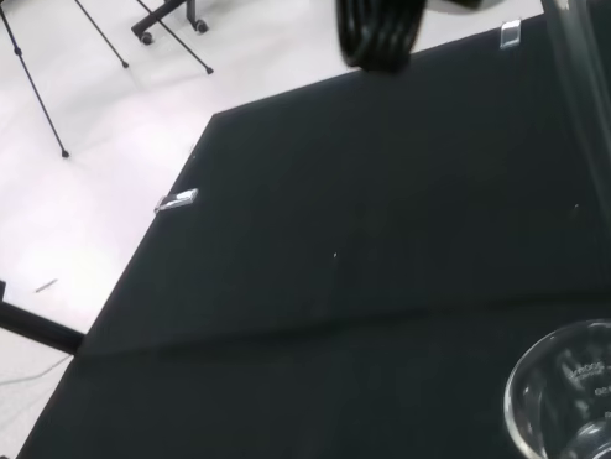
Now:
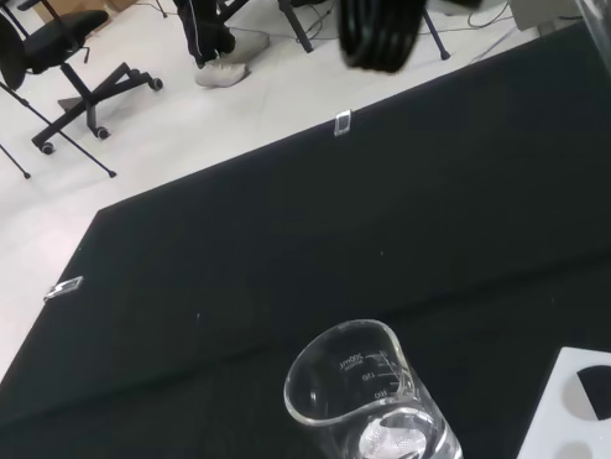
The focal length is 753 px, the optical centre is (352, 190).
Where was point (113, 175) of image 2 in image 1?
[210, 71]
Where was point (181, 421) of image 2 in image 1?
[318, 386]
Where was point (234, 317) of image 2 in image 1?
[379, 263]
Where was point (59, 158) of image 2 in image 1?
[158, 50]
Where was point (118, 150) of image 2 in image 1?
[216, 45]
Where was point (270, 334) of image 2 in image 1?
[427, 292]
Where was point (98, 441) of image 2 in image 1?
[217, 392]
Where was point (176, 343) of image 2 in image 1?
[308, 285]
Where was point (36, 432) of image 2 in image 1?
[146, 368]
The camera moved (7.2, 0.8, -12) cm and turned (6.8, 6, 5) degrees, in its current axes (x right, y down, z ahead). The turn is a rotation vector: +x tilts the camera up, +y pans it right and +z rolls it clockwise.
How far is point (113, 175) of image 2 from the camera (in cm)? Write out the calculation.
Same point in image 1: (210, 71)
Lens distortion: small
Corrected for the turn = (210, 71) rotated by (-6.8, -6, -5) degrees = (122, 176)
Shift in x = 122 - 113 = 9 px, too small to triangulate
Depth by eye ≈ 305.6 cm
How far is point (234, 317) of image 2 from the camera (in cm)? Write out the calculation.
Same point in image 1: (379, 263)
Lens distortion: small
Corrected for the turn = (379, 263) rotated by (-6.8, -6, -5) degrees = (310, 356)
Shift in x = 310 - 234 = 76 px
Pixels from centre = 310 - 352 = -42 px
Depth = (focal length * move right - pixels from centre * move ahead) / shift = (753 * 7.2 - (-42) * (-12)) / 76 = (5421.6 - 504) / 76 = 4917.6 / 76 = 64.7 cm
